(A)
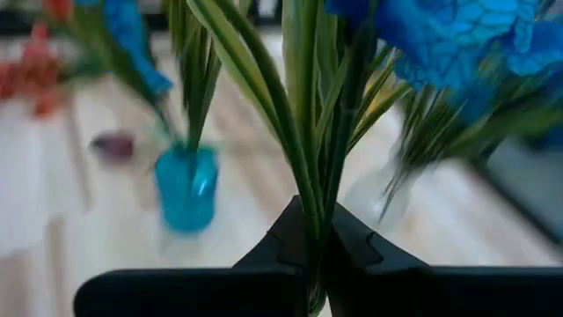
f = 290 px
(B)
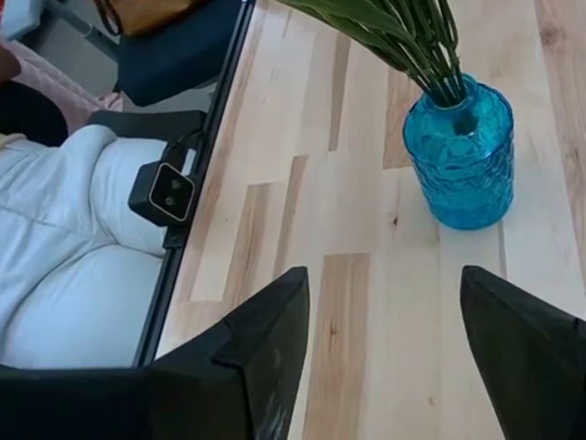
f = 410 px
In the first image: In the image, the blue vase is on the left.
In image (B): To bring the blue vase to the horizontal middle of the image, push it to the left.
